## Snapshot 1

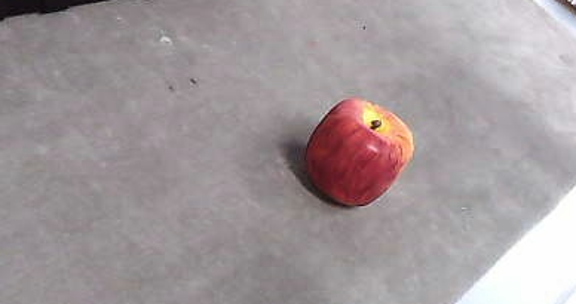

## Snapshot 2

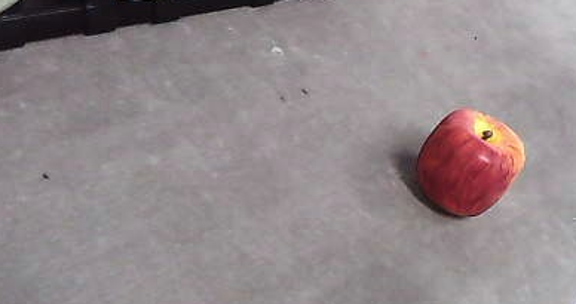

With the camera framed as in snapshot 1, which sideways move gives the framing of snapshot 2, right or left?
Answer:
left
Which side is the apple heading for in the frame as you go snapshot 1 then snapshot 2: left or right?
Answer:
right
